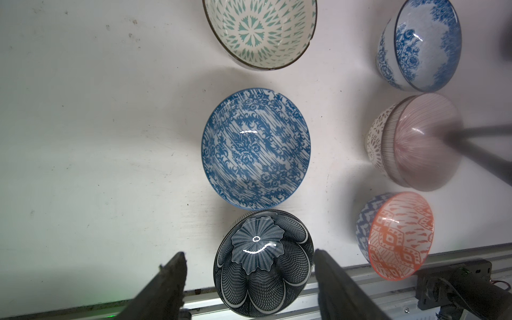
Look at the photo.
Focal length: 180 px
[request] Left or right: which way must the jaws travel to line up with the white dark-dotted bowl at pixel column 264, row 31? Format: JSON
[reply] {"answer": "right"}
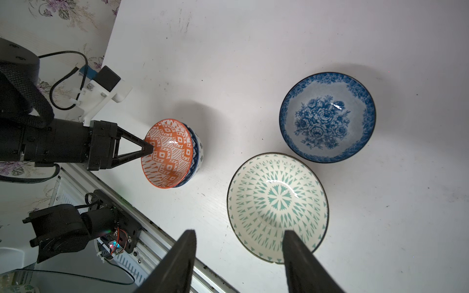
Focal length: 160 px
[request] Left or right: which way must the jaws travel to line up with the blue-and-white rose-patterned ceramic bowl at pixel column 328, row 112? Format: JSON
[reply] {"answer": "right"}
